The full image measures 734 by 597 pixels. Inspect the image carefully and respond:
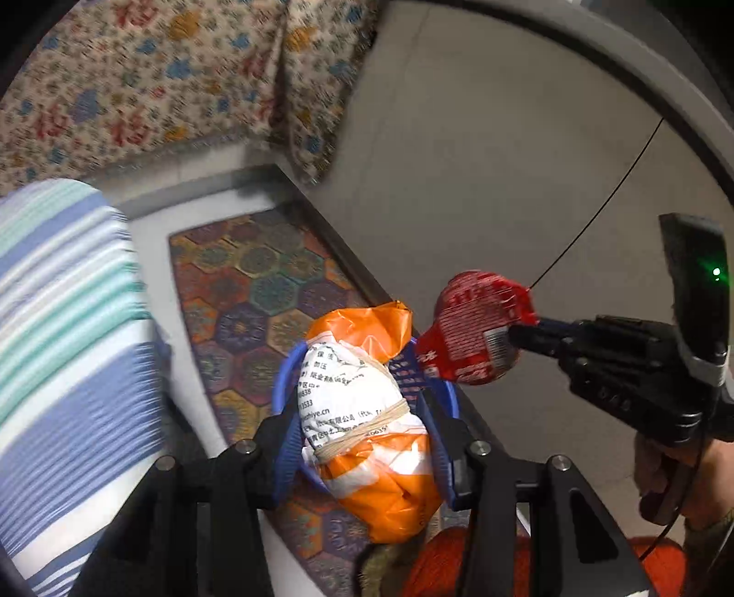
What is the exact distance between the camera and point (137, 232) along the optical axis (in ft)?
2.216

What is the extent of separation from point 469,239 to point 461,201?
0.065 metres

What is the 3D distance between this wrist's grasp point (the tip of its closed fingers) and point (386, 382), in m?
0.034

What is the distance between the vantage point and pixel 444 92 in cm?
33.7

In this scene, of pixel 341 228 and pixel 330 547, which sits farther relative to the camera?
pixel 341 228

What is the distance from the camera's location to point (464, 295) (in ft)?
0.625

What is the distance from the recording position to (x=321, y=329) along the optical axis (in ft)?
0.395

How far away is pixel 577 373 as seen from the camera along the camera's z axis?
10.5 centimetres

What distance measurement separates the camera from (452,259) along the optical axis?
48.3cm

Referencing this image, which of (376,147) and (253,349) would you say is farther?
(253,349)

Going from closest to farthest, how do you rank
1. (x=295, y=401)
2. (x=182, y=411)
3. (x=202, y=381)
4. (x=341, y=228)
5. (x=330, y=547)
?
(x=295, y=401)
(x=330, y=547)
(x=182, y=411)
(x=202, y=381)
(x=341, y=228)

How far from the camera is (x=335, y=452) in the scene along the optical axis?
0.085 m

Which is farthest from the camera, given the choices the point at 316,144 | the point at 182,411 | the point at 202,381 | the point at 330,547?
the point at 316,144

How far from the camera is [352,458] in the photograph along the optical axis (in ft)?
0.270

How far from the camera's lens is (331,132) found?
1.838 feet

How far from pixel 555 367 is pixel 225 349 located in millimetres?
661

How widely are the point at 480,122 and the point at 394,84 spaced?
0.205m

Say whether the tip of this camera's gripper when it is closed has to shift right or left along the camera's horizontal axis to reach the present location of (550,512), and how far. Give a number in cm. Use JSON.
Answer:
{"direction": "right", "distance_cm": 4.9}

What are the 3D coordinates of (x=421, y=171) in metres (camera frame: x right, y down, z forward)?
(0.108, -0.265, 0.454)

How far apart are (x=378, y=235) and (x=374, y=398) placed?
1.869 feet

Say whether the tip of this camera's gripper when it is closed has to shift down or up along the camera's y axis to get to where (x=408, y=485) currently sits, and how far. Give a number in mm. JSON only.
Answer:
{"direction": "down", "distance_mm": 20}

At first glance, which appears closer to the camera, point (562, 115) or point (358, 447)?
point (358, 447)

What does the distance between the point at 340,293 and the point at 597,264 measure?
625 millimetres

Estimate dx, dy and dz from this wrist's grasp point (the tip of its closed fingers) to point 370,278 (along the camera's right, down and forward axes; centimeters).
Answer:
(2.1, -13.8, 61.1)

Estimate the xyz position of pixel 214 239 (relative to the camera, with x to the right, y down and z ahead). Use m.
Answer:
(-0.452, -0.236, 0.749)

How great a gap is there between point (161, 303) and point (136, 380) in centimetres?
63.4

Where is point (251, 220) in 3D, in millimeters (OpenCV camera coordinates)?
(-368, -321, 837)
